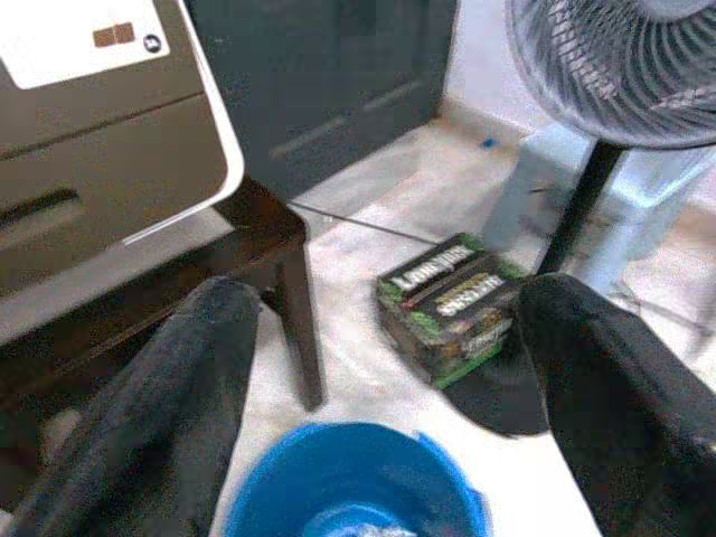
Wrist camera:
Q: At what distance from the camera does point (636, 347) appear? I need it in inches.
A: Approx. 2.7 inches
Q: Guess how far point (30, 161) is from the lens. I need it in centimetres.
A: Approx. 28.0 centimetres
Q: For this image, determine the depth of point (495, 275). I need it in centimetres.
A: Approx. 80.4 centimetres
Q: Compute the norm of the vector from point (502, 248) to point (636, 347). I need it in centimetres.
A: Approx. 101.8 centimetres
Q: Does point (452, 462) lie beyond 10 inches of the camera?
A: Yes
